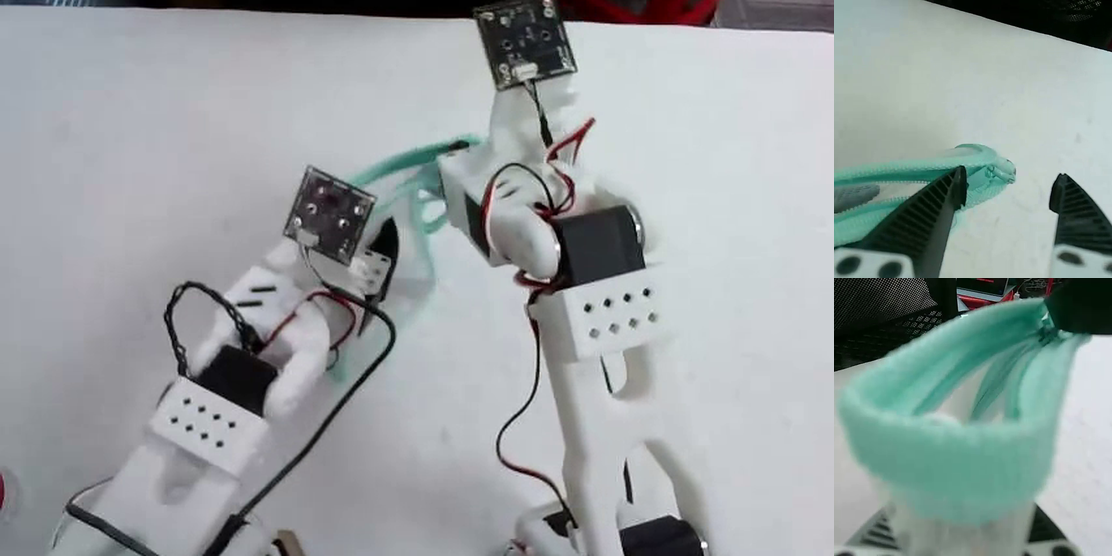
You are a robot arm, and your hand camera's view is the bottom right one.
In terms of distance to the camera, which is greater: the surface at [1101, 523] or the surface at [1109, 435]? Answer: the surface at [1109, 435]
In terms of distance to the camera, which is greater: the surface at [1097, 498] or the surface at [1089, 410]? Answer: the surface at [1089, 410]
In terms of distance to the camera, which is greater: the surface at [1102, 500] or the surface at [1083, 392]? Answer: the surface at [1083, 392]
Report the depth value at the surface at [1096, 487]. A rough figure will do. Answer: 24 centimeters
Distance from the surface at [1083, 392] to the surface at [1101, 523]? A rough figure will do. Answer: 16 centimeters
